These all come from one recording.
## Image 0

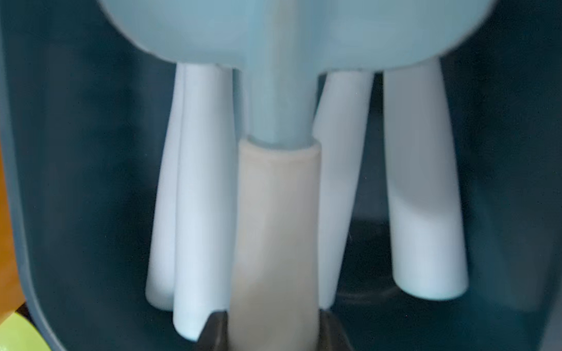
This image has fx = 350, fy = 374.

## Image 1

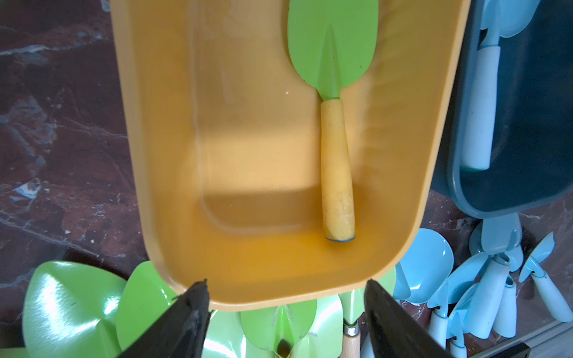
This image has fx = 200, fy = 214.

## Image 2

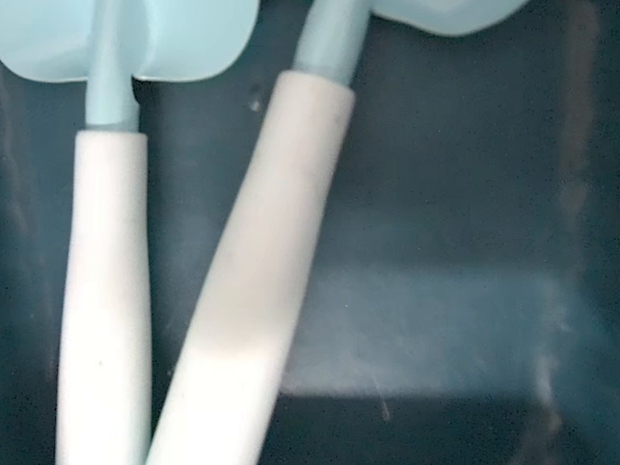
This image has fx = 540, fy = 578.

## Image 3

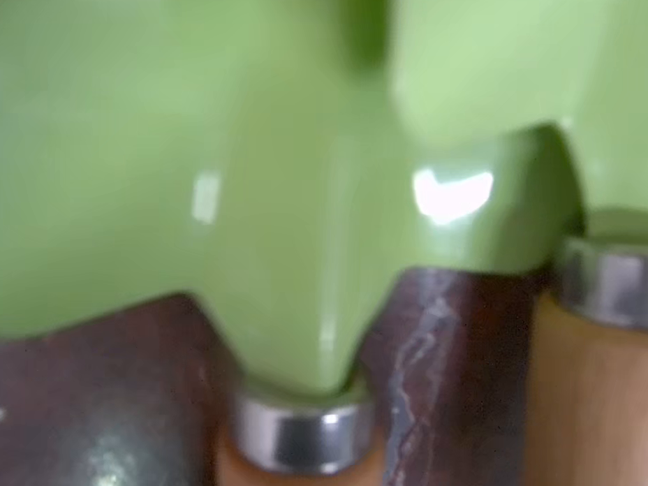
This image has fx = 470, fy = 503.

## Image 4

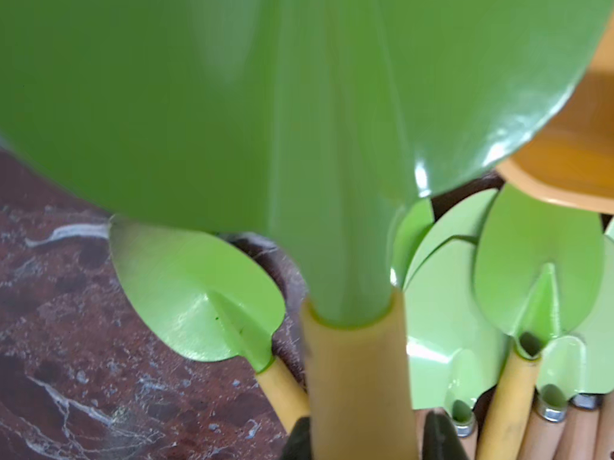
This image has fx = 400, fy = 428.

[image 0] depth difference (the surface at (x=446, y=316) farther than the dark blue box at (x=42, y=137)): 0.024 m
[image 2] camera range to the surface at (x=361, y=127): 0.133 m
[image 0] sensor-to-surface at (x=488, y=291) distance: 0.122 m
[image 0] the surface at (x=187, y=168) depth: 0.125 m
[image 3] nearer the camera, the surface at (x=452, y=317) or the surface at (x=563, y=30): the surface at (x=563, y=30)
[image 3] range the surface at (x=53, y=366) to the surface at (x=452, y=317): 0.058 m
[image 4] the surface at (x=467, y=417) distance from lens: 0.238 m
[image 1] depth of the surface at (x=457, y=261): 0.268 m
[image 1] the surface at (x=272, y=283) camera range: 0.131 m
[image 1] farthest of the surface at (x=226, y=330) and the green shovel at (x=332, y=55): the surface at (x=226, y=330)
